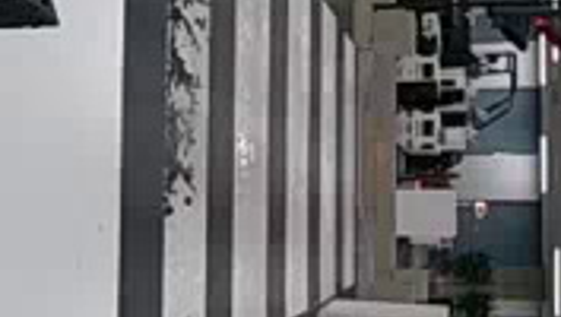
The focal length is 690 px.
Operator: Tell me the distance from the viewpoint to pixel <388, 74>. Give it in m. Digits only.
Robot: 7.77
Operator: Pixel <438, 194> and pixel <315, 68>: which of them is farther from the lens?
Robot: pixel <438, 194>
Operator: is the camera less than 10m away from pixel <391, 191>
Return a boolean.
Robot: true
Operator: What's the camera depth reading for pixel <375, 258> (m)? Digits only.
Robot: 7.21
